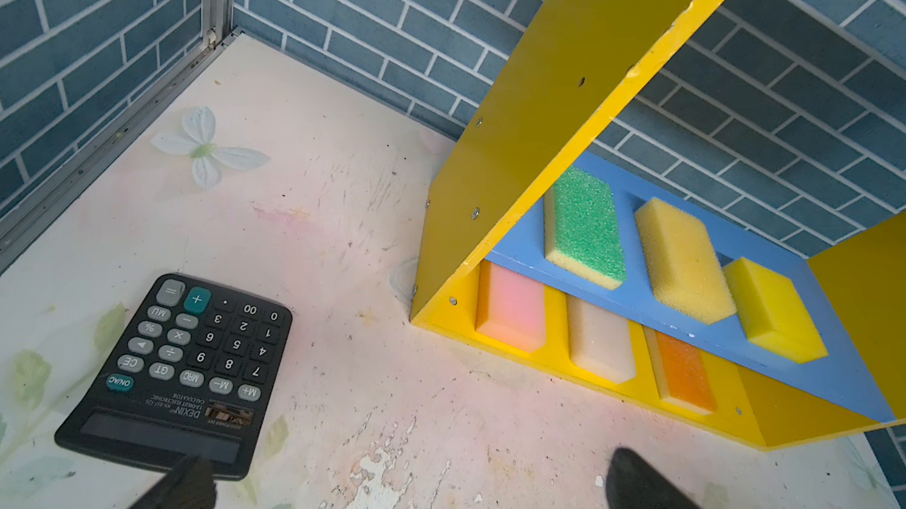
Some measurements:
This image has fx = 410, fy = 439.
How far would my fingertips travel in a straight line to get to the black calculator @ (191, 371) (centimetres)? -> ~27.7 cm
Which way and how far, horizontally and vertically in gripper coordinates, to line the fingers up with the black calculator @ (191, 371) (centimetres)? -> 16.0 cm left, then 14.1 cm down
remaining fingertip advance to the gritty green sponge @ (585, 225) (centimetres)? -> ~26.7 cm
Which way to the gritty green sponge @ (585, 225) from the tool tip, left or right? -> right
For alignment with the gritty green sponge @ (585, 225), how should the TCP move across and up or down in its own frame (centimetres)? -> 16.6 cm right, then 7.2 cm down
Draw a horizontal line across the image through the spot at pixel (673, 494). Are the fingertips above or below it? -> above
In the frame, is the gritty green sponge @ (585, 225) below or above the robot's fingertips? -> above
